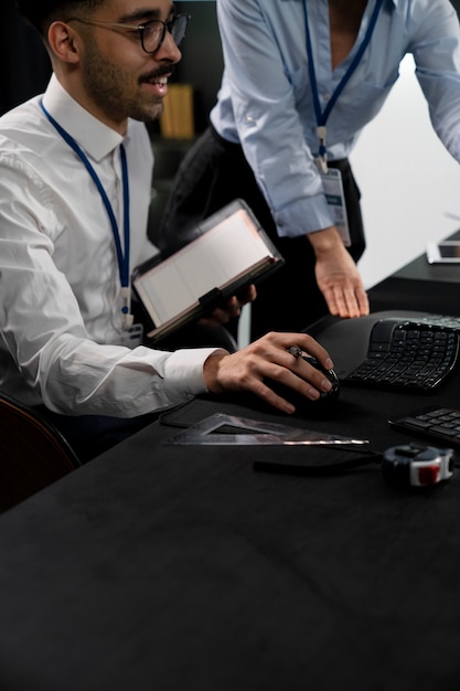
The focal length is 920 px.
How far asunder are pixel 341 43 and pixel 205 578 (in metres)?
1.53

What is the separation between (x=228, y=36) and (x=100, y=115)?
14.9 inches

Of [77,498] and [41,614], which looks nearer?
[41,614]

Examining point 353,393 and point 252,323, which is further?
point 252,323

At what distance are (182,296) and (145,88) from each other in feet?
1.38

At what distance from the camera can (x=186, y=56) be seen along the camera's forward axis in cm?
446

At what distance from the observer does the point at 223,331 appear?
79.6 inches

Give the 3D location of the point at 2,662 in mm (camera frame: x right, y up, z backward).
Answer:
(-197, -275, -797)

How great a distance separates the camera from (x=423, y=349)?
59.7 inches

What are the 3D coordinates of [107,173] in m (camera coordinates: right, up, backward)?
(-0.25, 0.35, -1.85)

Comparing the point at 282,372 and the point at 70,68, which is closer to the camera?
the point at 282,372

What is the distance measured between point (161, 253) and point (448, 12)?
84 centimetres

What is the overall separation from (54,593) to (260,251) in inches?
39.9

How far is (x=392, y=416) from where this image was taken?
1.30 m

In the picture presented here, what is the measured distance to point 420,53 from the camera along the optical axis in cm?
210

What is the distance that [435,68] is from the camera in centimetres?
209

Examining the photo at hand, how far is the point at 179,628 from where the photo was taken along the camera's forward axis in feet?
2.70

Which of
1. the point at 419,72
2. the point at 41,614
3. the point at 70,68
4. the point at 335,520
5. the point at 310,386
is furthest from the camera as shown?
the point at 419,72

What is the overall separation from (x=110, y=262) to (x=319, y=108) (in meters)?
0.66

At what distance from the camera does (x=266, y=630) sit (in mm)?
819

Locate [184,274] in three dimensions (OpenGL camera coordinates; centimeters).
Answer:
(-9, 14, -182)

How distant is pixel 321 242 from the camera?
1975mm

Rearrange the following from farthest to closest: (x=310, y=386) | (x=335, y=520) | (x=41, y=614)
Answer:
1. (x=310, y=386)
2. (x=335, y=520)
3. (x=41, y=614)
